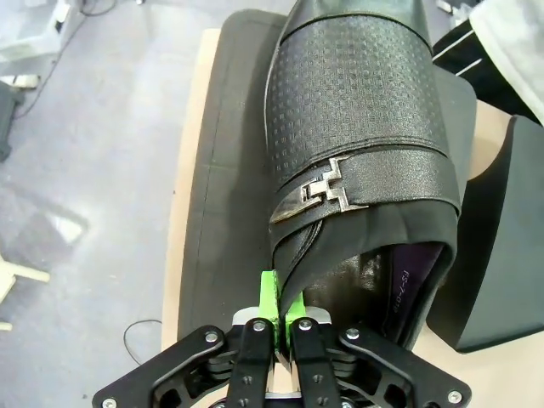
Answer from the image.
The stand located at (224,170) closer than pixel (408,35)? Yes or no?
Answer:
no
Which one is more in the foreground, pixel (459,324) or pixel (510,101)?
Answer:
pixel (459,324)
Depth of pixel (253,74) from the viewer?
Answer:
about 190 millimetres
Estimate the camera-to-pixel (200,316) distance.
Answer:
about 214 millimetres
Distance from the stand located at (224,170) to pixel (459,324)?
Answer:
about 279 millimetres
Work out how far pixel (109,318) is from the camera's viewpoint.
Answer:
about 1059 millimetres
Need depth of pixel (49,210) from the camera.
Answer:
about 1037 millimetres
